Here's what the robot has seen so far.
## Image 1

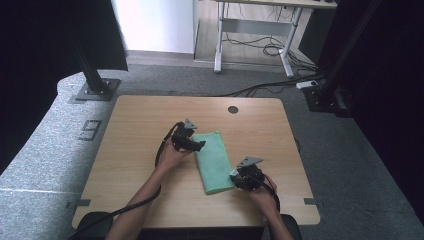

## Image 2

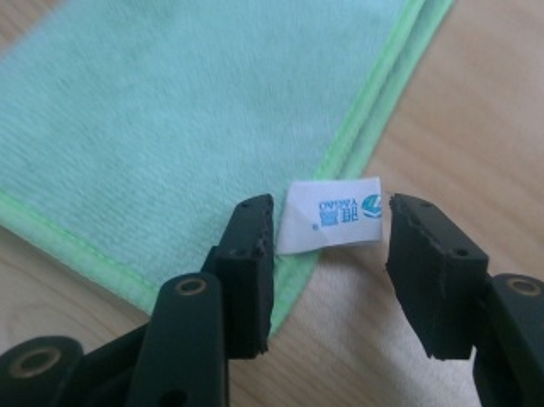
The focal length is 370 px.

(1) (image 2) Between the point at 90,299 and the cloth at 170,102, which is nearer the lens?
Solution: point at 90,299
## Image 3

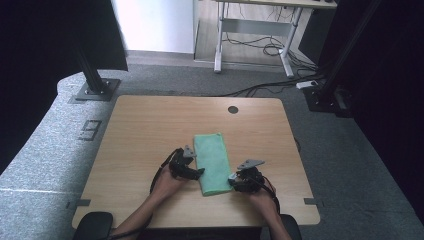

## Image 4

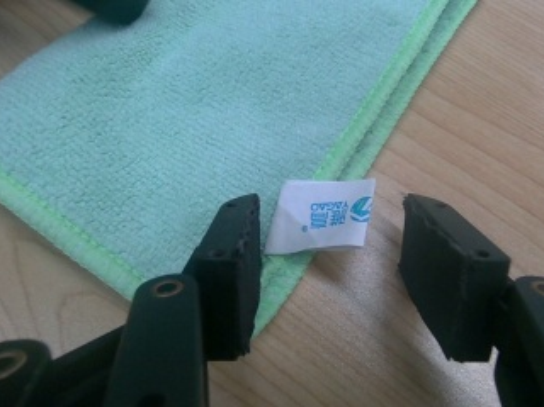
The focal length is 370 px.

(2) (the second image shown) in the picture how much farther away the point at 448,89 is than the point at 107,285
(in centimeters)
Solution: 2.5
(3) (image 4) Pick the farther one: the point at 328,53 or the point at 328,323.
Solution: point at 328,53
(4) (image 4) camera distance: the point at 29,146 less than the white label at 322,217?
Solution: no
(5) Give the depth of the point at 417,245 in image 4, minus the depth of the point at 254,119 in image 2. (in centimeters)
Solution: -5.4
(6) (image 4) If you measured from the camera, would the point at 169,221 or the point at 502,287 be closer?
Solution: point at 502,287
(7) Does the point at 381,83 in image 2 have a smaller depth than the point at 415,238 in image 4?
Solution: no
